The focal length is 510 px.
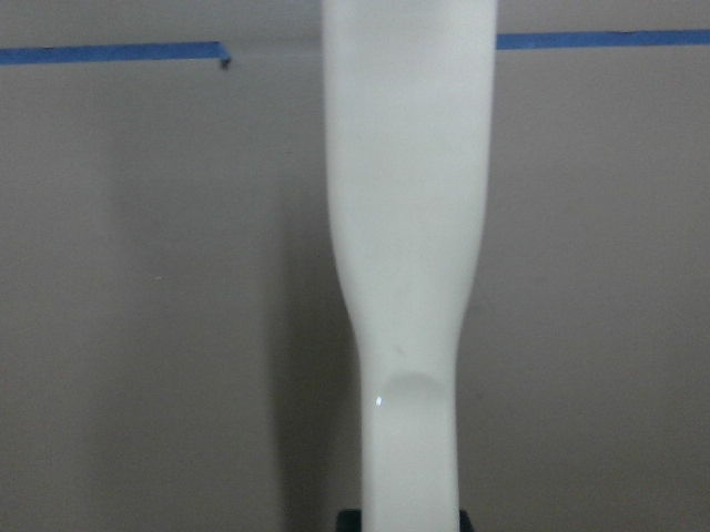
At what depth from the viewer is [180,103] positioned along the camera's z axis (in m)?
0.32

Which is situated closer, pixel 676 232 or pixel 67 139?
pixel 67 139

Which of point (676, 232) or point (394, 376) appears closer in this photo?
point (394, 376)

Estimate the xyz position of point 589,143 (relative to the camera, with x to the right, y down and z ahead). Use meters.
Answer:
(0.152, -0.079, 0.335)

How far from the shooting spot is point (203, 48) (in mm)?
318

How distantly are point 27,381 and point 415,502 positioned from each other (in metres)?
0.29

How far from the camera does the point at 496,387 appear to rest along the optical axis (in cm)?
33.8

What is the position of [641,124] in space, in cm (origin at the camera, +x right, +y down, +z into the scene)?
(18.8, -9.2, 33.7)

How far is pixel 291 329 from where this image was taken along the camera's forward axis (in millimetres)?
329

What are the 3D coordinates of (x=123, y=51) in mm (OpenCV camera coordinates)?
(-144, -132, 316)

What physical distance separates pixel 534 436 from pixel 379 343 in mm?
248

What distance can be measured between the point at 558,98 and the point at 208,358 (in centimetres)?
28.2

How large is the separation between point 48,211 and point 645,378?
40.2 centimetres

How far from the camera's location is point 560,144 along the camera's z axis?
1.097 feet

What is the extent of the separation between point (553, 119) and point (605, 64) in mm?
49

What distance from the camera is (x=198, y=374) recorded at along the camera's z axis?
12.92 inches

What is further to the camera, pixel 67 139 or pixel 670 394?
pixel 670 394

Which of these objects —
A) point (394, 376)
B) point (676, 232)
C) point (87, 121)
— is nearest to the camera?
point (394, 376)

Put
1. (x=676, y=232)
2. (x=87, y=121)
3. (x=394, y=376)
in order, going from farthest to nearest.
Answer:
(x=676, y=232)
(x=87, y=121)
(x=394, y=376)

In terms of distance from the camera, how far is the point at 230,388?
0.33 metres

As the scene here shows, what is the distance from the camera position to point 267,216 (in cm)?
32.5

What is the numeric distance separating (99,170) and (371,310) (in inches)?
9.94

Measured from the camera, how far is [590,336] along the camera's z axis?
34.1 cm
